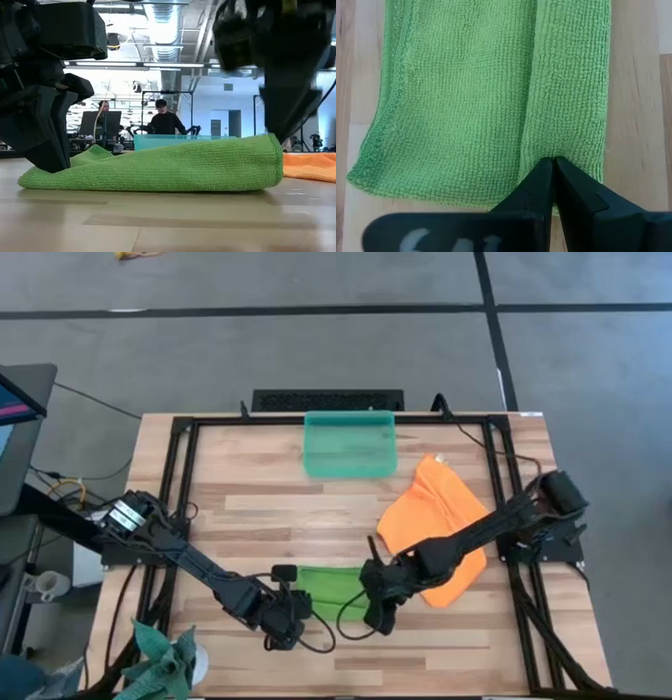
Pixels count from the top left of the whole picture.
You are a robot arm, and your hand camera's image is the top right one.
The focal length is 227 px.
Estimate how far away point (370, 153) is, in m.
0.117
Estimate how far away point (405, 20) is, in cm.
12.5
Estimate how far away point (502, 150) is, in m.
0.113
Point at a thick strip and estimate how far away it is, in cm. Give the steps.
Location: (569, 98)
Endpoints: (530, 88), (607, 93)
Apparent size = sqrt((607 - 530)^2 + (93 - 88)^2) = 77 px
Physical size ≈ 3.6 cm
Depth = focal length * physical size / apparent size = 227 * 3.6 / 77 = 10.6 cm
